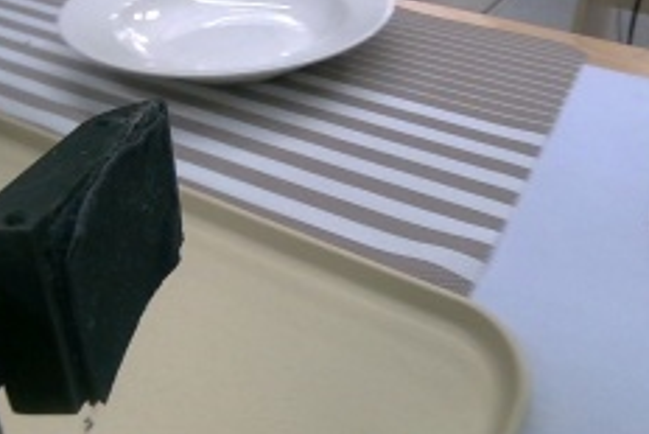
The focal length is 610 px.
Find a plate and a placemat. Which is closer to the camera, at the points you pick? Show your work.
Plate: at (222, 12), depth ≈ 45.4 cm
Placemat: at (398, 133), depth ≈ 33.9 cm
Depths: 33.9 < 45.4
Answer: placemat
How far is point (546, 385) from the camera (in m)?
0.208
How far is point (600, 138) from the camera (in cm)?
34.0
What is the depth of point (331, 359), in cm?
21.2
